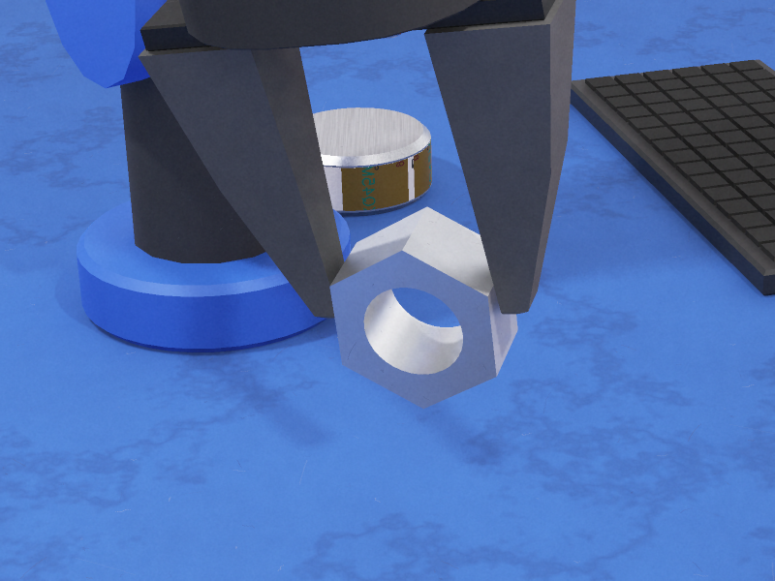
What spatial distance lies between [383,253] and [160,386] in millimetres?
462

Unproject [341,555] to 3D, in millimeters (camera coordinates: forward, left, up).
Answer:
(774, 18, -103)

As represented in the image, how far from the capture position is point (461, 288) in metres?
0.45

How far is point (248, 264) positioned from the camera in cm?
94.2

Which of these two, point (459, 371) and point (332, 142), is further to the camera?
point (332, 142)

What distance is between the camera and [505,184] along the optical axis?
438mm

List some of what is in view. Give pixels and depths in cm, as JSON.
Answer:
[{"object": "can", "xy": [373, 159], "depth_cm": 106.7}]

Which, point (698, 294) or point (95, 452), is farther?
point (698, 294)

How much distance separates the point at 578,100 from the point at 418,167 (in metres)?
0.17

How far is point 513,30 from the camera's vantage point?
411mm

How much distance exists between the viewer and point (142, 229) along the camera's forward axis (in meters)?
0.95

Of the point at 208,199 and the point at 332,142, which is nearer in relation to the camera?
the point at 208,199

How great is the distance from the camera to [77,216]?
109.4cm

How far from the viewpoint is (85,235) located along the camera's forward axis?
0.98 meters

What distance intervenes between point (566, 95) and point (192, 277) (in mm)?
513

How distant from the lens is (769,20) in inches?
54.08

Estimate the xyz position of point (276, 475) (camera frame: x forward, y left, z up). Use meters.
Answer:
(0.831, 0.046, -0.078)

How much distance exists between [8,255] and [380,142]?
20.9 cm
